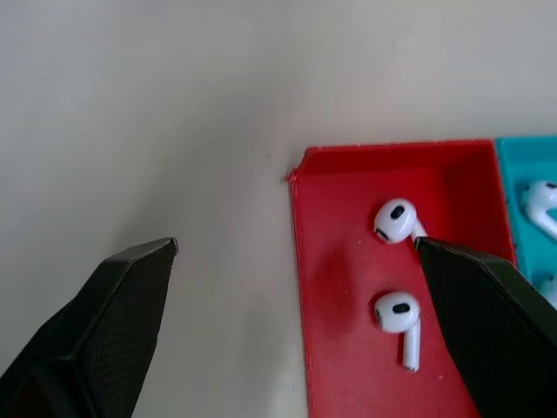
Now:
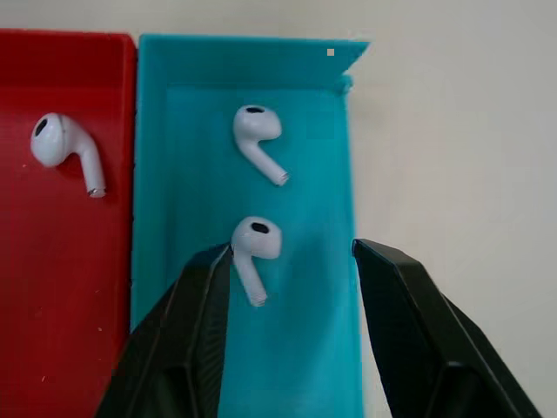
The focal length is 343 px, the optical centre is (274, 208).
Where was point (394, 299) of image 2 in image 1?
on the gripper
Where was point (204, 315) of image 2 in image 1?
on the gripper
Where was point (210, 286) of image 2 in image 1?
on the gripper
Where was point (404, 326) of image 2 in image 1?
on the gripper
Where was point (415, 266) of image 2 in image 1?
on the gripper
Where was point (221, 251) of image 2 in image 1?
on the gripper
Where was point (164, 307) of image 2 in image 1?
on the gripper
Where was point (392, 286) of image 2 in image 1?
on the gripper
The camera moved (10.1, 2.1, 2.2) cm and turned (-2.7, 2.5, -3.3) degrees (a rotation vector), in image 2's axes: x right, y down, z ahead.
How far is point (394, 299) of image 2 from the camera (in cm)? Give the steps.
In image 1: it moves with the camera, so can't triangulate
Depth by eye ≈ 7.2 cm
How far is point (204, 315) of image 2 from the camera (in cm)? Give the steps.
In image 1: it moves with the camera, so can't triangulate
Depth by eye ≈ 6.4 cm
